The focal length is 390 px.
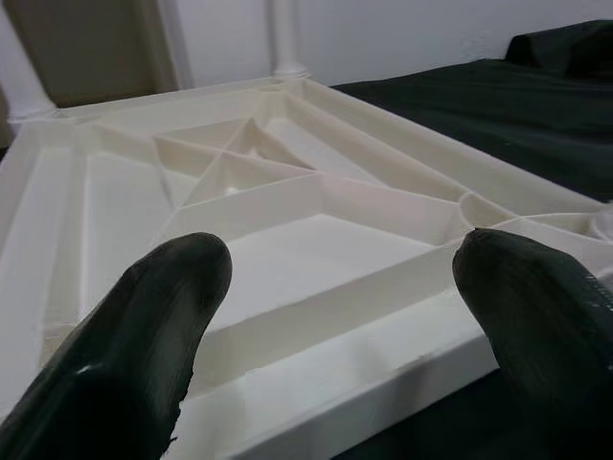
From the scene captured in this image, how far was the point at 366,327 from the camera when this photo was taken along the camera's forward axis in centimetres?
18.5

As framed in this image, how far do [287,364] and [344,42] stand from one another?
533mm

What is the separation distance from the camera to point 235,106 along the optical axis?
463 mm

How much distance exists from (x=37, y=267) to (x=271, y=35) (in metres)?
0.440

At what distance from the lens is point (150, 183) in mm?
322

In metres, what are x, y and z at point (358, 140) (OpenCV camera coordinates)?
(0.048, -0.079, 0.354)

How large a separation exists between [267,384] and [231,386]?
0.015m

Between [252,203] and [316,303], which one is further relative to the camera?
[252,203]

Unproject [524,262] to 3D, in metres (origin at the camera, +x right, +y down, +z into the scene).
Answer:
(0.042, 0.007, 0.074)

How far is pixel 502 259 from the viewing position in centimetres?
8.1

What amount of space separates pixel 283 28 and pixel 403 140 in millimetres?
268

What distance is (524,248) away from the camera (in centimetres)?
7.8

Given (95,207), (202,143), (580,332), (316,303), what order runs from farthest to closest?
(202,143)
(95,207)
(316,303)
(580,332)

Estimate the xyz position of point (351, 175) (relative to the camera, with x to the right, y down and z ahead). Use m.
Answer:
(0.039, -0.044, 0.335)

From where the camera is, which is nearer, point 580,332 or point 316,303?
point 580,332

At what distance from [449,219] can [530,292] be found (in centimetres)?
17.3

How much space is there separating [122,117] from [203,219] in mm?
244

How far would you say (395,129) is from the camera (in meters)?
0.362

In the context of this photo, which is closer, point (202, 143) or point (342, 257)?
point (342, 257)

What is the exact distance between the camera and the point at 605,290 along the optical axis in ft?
0.210

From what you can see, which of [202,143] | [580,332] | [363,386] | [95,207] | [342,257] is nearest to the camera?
[580,332]

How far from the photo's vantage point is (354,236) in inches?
10.44

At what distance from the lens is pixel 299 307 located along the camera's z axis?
6.60 inches
